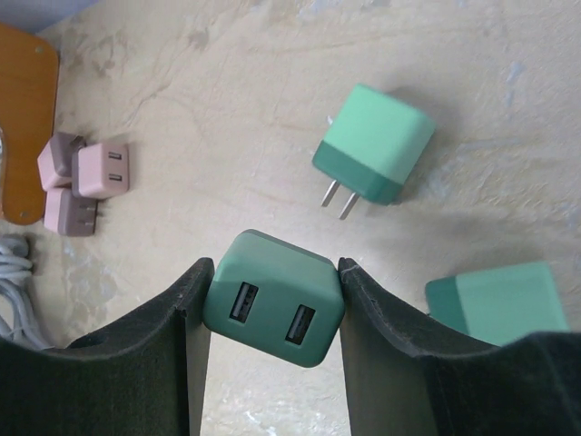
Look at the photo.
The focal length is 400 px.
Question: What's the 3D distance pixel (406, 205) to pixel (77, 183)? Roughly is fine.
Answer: About 267 millimeters

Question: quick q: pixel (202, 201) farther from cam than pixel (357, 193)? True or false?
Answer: True

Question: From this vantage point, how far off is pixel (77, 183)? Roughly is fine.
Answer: About 322 millimeters

